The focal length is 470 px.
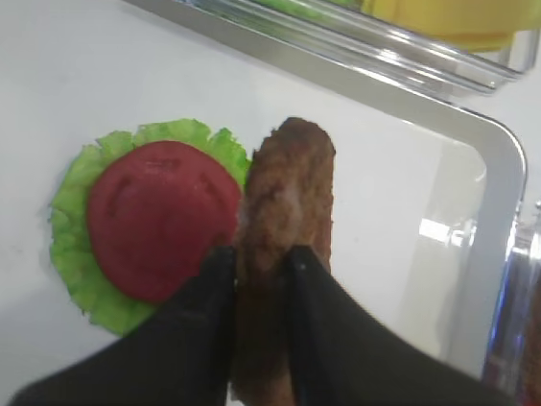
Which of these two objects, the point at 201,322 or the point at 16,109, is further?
the point at 16,109

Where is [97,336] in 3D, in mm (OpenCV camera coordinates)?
(-93, 71, 254)

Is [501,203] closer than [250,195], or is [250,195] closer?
[250,195]

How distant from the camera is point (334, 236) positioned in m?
0.28

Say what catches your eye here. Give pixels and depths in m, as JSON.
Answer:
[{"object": "brown patty", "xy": [289, 195], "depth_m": 0.117}, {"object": "yellow cheese", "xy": [453, 2], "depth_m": 0.265}]

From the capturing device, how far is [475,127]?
0.29m

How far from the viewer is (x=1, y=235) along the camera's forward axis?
25.1cm

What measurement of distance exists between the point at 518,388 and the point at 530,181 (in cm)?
13.2

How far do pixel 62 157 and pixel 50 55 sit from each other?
0.06 meters

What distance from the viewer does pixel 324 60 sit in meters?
0.27

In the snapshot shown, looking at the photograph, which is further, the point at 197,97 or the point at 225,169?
the point at 197,97

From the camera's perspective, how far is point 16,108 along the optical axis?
25.9 centimetres

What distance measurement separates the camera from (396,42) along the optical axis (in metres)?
0.25

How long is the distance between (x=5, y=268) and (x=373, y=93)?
0.23 metres

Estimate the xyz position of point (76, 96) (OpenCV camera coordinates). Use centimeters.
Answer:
(-11.1, -6.1, 26.5)

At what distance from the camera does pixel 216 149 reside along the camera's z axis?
0.25m

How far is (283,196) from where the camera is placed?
116mm

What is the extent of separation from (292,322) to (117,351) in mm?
45
